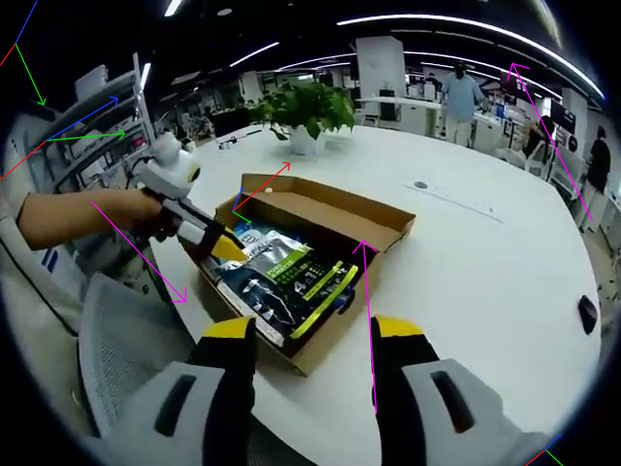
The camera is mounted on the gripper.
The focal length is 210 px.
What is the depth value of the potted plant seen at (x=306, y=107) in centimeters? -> Judging by eye, the potted plant seen at (x=306, y=107) is 59.0 cm from the camera.
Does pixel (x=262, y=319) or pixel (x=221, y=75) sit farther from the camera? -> Between pixel (x=262, y=319) and pixel (x=221, y=75), the greater distance from the camera belongs to pixel (x=221, y=75).
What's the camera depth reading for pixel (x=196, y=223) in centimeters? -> The camera sees pixel (x=196, y=223) at a depth of 23.1 cm.
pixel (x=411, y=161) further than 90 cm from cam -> nope
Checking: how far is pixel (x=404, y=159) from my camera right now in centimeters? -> The distance between the camera and pixel (x=404, y=159) comes out to 63.6 cm.
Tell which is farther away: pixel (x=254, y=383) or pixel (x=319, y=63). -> Comparing how far pixel (x=254, y=383) and pixel (x=319, y=63) are from the camera, the farther is pixel (x=319, y=63).
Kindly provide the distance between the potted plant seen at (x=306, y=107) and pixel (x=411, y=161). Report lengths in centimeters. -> The Euclidean distance from the potted plant seen at (x=306, y=107) to pixel (x=411, y=161) measures 40.2 cm.
